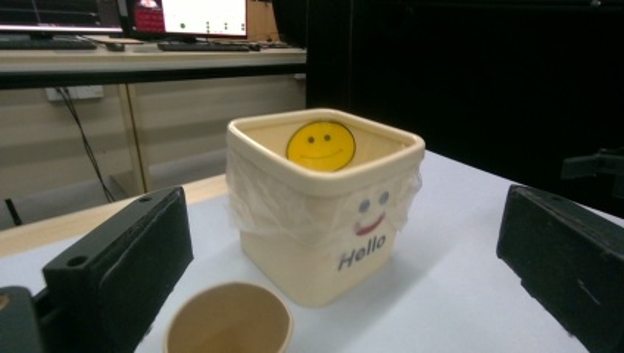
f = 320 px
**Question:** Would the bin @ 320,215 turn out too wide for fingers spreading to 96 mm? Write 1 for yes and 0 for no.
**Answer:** 1

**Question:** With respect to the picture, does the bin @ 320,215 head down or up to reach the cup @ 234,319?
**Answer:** down

